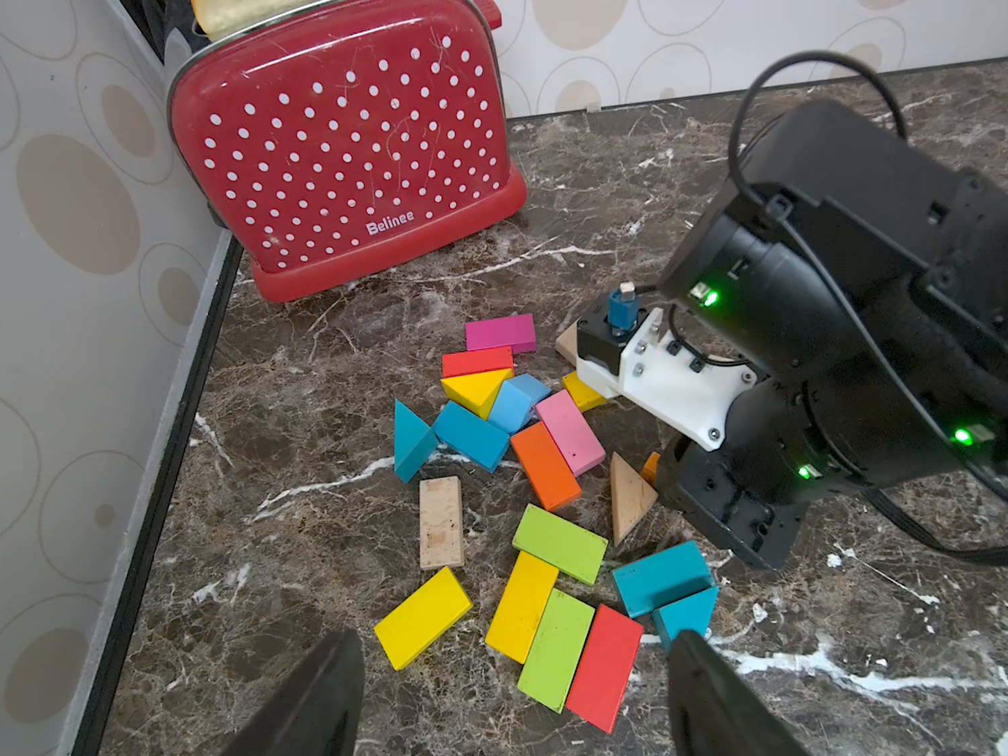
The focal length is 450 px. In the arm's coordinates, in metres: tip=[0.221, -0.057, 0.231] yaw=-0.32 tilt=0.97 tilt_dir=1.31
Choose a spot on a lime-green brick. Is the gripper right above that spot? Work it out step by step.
Lime-green brick: at (547, 672)
Going straight down, the gripper lands at: (537, 658)
Offset right in the picture ~ 0.007 m
Offset up in the picture ~ -0.007 m
Picture right, in the arm's axes = (cos(yaw), sin(yaw)) = (cos(-0.32), sin(-0.32)) = (0.949, -0.315)
Picture up, in the arm's axes = (-sin(yaw), cos(yaw)) = (0.315, 0.949)
Move = offset right * picture right + offset up * picture up = 0.007 * (0.949, -0.315) + (-0.007) * (0.315, 0.949) = (0.004, -0.009) m
Target = tip + move = (0.221, -0.057) + (0.004, -0.009) = (0.225, -0.066) m
Length of the move = sqrt(0.004**2 + (-0.009)**2) = 0.010 m
Lined up (within 0.02 m)? 0.010 < 0.02, so yes
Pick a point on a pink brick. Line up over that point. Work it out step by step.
Pink brick: at (575, 438)
Going straight down, the gripper lands at: (537, 658)
Offset right in the picture ~ 0.033 m
Offset up in the picture ~ 0.138 m
Picture right, in the arm's axes = (cos(yaw), sin(yaw)) = (cos(-0.32), sin(-0.32)) = (0.949, -0.315)
Picture up, in the arm's axes = (-sin(yaw), cos(yaw)) = (0.315, 0.949)
Move = offset right * picture right + offset up * picture up = 0.033 * (0.949, -0.315) + 0.138 * (0.315, 0.949) = (0.075, 0.121) m
Target = tip + move = (0.221, -0.057) + (0.075, 0.121) = (0.296, 0.064) m
Length of the move = sqrt(0.075**2 + 0.121**2) = 0.142 m
Lined up before the move (within 0.02 m)? 0.142 >= 0.02, so no
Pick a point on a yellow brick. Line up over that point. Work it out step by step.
Yellow brick: at (436, 605)
Going straight down, the gripper lands at: (537, 658)
Offset right in the picture ~ -0.066 m
Offset up in the picture ~ 0.029 m
Picture right, in the arm's axes = (cos(yaw), sin(yaw)) = (cos(-0.32), sin(-0.32)) = (0.949, -0.315)
Picture up, in the arm's axes = (-sin(yaw), cos(yaw)) = (0.315, 0.949)
Move = offset right * picture right + offset up * picture up = -0.066 * (0.949, -0.315) + 0.029 * (0.315, 0.949) = (-0.053, 0.048) m
Target = tip + move = (0.221, -0.057) + (-0.053, 0.048) = (0.168, -0.009) m
Length of the move = sqrt((-0.053)**2 + 0.048**2) = 0.072 m
Lined up before the move (within 0.02 m)? 0.072 >= 0.02, so no
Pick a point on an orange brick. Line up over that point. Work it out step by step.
Orange brick: at (547, 472)
Going straight down, the gripper lands at: (537, 658)
Offset right in the picture ~ 0.011 m
Offset up in the picture ~ 0.113 m
Picture right, in the arm's axes = (cos(yaw), sin(yaw)) = (cos(-0.32), sin(-0.32)) = (0.949, -0.315)
Picture up, in the arm's axes = (-sin(yaw), cos(yaw)) = (0.315, 0.949)
Move = offset right * picture right + offset up * picture up = 0.011 * (0.949, -0.315) + 0.113 * (0.315, 0.949) = (0.046, 0.104) m
Target = tip + move = (0.221, -0.057) + (0.046, 0.104) = (0.267, 0.047) m
Length of the move = sqrt(0.046**2 + 0.104**2) = 0.114 m
Lined up before the move (within 0.02 m)? 0.114 >= 0.02, so no
